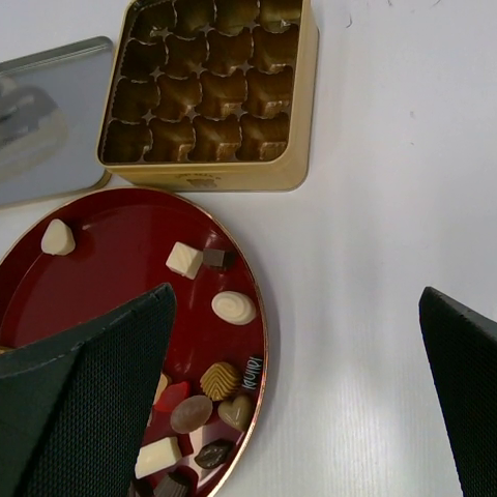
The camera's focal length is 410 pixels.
What left-right shift would put the TCP in line with the gold tin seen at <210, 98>? Report lengths in cm.
Answer: left 8.4 centimetres
The red plate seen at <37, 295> — left of the gripper or not? (Y/N)
Answer: Y
Q: lateral offset of the chocolate seen at <214, 452> from the end effector's fingertips. Report lengths in cm.
Answer: left 6.6 centimetres
Tell me how much farther the gripper must advance to line up with the gold tin. Report lengths in cm.
Answer: 26.5 centimetres
how far do the fingers have to go forward to get to the red plate
Report lengths in cm.
Answer: 13.7 centimetres
